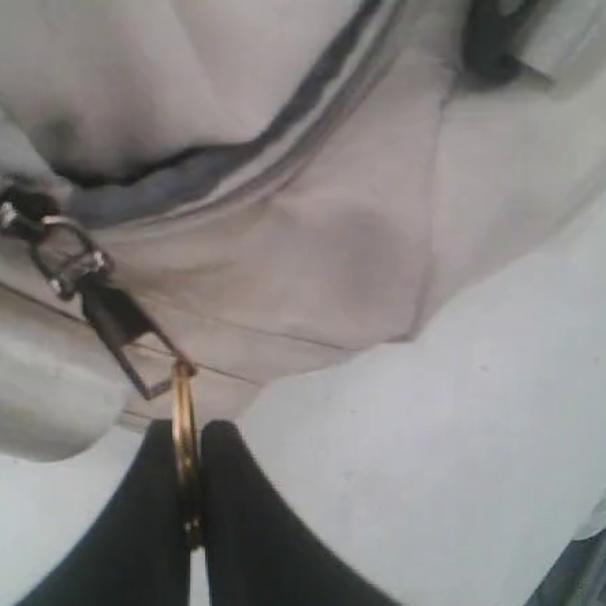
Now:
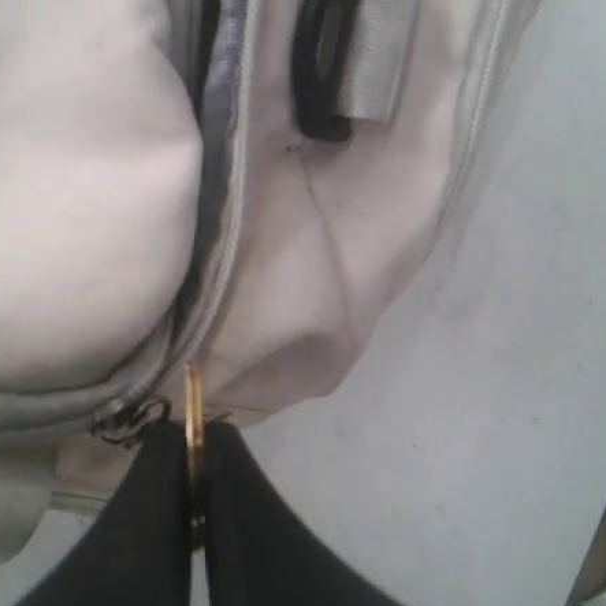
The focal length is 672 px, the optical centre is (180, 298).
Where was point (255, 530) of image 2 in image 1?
on the gripper
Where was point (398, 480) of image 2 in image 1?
[450, 388]
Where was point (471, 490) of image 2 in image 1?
[515, 406]
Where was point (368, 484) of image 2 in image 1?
[421, 388]
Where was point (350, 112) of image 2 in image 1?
moved
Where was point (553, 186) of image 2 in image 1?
out of view
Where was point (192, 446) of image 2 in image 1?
on the gripper
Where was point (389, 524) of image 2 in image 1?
[432, 428]
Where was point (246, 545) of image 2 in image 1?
on the gripper
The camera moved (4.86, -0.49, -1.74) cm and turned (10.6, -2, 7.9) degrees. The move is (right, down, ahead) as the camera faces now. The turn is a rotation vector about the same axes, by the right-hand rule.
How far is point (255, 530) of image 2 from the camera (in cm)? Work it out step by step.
Same point in image 1: it moves with the camera, so can't triangulate
Depth by eye ~ 8.2 cm
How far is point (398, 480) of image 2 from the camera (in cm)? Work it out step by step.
Same point in image 1: (450, 388)
Lens distortion: small
Without the rotation = (450, 388) rotated by (-10.6, 2, -7.9) degrees = (508, 479)
Disparity in x = 508 - 398 = 110 px
Pixels from centre = 508 - 180 = 328 px
Depth = (focal length * move right - pixels from centre * move ahead) / disparity = (672 * 4.86 - 328 * (-1.74)) / 110 = (3265.92 - (-570.72)) / 110 = 3836.64 / 110 = 34.9 cm
